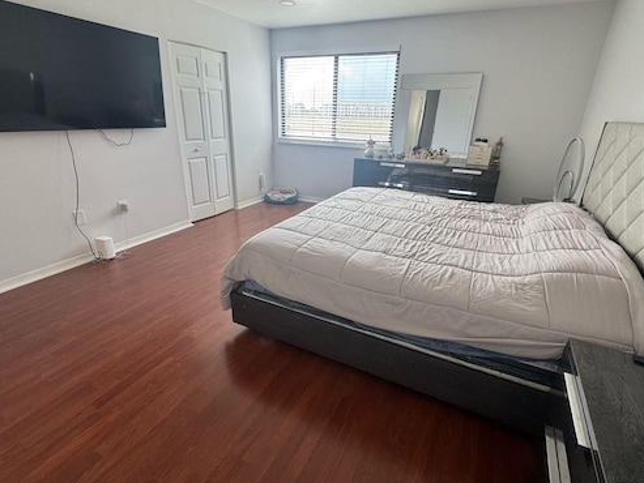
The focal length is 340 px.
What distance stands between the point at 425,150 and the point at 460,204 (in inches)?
59.5

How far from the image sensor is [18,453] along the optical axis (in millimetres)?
1401

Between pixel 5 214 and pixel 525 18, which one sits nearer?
pixel 5 214

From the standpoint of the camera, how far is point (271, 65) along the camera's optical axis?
5023mm

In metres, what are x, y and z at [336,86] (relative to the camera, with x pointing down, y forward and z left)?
(-2.14, 4.75, -0.20)

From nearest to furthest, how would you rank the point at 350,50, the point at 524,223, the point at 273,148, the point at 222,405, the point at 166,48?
1. the point at 222,405
2. the point at 524,223
3. the point at 166,48
4. the point at 350,50
5. the point at 273,148

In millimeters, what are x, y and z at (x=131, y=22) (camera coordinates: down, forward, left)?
(-1998, 3154, 1740)

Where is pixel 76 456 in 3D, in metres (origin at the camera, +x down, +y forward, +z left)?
(0.89, 1.39, 1.02)

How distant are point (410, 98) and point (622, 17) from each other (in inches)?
77.6

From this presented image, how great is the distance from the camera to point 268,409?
64.5 inches

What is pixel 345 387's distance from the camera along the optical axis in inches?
69.8

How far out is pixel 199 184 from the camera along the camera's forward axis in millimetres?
4257

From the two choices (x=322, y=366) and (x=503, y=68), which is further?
(x=503, y=68)

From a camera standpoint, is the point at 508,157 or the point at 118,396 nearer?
the point at 118,396

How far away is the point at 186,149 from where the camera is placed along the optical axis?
3983 millimetres

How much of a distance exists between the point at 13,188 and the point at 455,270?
318 cm

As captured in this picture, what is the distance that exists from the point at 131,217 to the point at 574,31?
480cm

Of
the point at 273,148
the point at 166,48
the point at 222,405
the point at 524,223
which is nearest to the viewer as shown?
the point at 222,405

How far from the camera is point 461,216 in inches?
101

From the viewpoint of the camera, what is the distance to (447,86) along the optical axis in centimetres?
402

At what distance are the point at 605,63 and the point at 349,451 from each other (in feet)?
12.9

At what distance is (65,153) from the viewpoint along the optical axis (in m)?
2.86

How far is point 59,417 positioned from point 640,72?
12.9 ft
